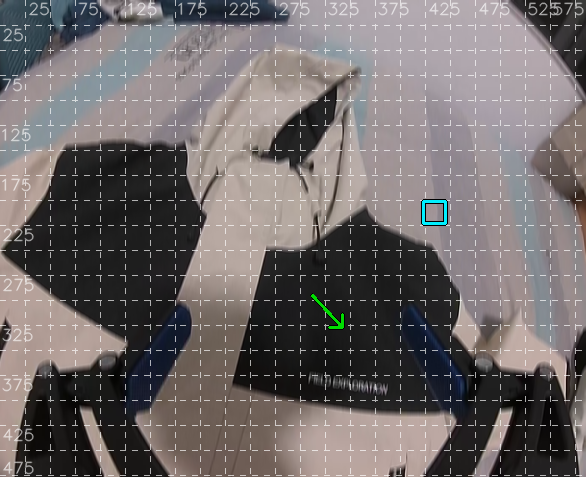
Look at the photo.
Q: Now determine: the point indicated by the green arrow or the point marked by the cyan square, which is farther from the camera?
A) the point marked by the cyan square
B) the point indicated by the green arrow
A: A
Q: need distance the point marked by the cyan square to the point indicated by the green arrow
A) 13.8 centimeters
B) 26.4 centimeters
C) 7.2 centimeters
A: B
